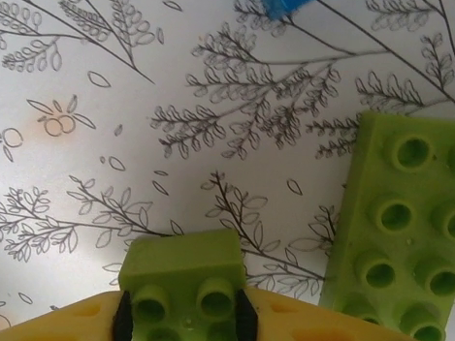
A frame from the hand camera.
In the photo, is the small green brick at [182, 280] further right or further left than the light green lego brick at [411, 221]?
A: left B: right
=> A: left
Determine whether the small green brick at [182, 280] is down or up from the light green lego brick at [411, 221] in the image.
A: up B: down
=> B: down
